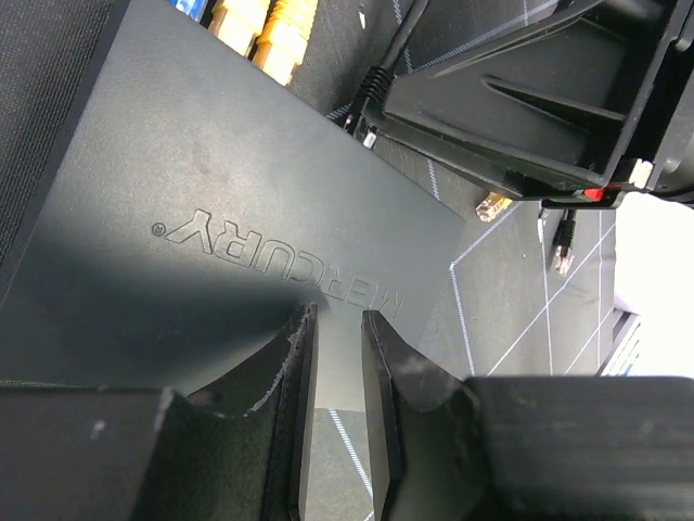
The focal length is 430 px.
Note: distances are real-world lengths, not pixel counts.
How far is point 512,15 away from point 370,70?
122 millimetres

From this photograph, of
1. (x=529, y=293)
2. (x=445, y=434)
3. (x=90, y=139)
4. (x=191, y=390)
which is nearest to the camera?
(x=445, y=434)

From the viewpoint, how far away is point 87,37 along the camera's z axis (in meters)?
0.114

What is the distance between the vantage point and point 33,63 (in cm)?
10.8

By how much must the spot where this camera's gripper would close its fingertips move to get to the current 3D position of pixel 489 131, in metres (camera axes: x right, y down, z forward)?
(0.054, -0.065, 0.002)

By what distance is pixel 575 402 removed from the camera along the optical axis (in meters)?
0.033

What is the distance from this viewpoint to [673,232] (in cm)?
43.8

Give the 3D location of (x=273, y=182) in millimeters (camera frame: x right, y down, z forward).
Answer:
(-23, -25, 133)

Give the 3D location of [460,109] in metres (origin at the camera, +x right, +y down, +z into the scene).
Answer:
(0.040, -0.054, 0.150)

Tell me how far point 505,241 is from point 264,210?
0.200 m

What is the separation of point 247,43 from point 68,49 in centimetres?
4.8

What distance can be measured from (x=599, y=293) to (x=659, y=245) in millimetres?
100

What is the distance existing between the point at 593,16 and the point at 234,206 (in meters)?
0.139

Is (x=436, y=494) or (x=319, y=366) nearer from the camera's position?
(x=436, y=494)

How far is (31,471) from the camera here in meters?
0.030

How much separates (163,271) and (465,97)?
115 millimetres

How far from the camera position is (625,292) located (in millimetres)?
496

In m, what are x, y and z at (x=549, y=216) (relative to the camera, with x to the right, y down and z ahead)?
(0.151, -0.035, 0.318)

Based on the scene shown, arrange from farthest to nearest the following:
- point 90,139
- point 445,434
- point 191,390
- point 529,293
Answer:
point 529,293
point 191,390
point 90,139
point 445,434

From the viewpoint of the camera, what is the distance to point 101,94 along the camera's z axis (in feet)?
0.322

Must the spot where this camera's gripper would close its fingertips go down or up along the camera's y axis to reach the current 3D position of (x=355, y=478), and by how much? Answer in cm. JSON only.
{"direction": "down", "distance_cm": 10.1}

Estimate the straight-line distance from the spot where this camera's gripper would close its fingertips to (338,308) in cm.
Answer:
1.4

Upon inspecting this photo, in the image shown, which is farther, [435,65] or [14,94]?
[435,65]

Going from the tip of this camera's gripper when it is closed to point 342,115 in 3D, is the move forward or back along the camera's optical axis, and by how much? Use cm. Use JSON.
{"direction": "forward", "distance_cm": 2.6}

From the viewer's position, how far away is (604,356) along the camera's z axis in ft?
1.623

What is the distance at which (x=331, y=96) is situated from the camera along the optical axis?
16.9 cm

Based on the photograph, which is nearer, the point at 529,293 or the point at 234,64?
the point at 234,64
